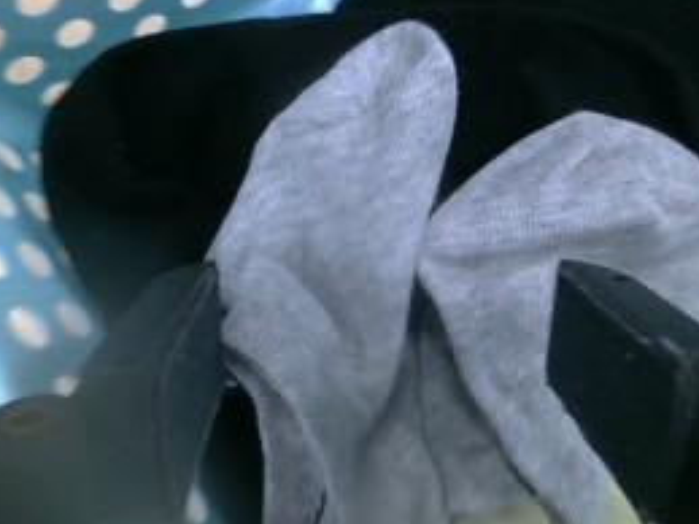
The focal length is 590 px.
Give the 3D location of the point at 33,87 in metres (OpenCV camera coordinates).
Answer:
(-0.079, -0.044, 0.144)

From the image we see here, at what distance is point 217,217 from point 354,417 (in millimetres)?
73

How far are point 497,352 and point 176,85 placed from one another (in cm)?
9.8

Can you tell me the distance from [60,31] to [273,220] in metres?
0.072

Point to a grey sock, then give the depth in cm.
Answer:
(371, 255), 11.6 cm

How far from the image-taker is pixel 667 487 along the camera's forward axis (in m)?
0.070

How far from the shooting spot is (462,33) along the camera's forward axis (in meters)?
0.156

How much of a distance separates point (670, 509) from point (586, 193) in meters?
0.061

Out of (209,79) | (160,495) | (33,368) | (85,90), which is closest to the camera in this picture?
(160,495)

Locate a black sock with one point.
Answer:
[573, 36]

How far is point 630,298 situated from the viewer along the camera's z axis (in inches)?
3.29

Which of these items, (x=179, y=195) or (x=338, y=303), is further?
(x=179, y=195)

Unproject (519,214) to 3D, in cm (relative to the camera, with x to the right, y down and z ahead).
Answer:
(3.3, -0.9, 11.4)

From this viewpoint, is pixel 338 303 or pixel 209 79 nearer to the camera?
pixel 338 303

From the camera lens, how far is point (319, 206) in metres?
0.121

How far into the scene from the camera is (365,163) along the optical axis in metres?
0.124

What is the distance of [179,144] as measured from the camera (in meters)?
0.150

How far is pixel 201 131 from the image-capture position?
153 millimetres

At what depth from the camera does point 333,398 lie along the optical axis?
0.104 m
